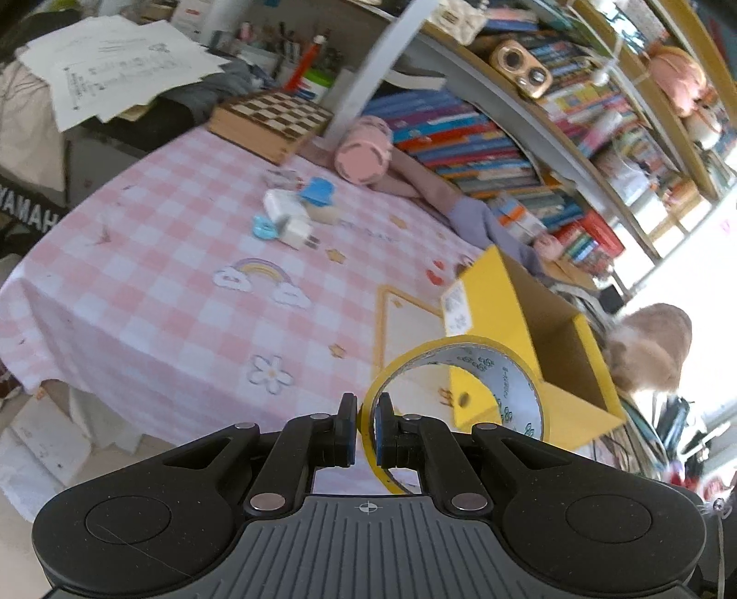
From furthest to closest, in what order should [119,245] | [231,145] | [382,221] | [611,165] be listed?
[611,165] > [382,221] > [231,145] > [119,245]

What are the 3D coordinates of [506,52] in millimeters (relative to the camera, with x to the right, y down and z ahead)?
(273, -536, 496)

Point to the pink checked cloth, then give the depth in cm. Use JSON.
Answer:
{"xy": [138, 277], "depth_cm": 25.6}

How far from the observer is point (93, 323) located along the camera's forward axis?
0.208 meters

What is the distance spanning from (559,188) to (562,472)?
925 mm

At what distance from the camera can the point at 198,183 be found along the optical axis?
1.206 ft

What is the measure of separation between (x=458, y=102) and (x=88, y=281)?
0.765 metres

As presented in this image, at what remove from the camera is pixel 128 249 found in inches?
10.35

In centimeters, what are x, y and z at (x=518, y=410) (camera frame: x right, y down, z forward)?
(6.9, 4.2, 14.7)

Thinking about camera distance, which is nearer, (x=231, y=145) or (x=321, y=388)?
(x=321, y=388)

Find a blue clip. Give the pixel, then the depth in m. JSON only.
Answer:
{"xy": [318, 191], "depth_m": 0.412}

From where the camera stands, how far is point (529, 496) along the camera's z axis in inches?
2.27

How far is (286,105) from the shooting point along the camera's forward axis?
552mm

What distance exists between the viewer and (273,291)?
33.7 cm

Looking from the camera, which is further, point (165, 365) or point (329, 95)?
point (329, 95)

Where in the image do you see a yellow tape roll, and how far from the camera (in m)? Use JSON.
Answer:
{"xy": [456, 401], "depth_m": 0.382}

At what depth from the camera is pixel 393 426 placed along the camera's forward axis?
10.4 cm

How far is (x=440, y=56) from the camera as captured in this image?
2.330 feet

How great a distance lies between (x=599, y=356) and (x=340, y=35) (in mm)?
959

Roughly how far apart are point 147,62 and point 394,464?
69.8 centimetres
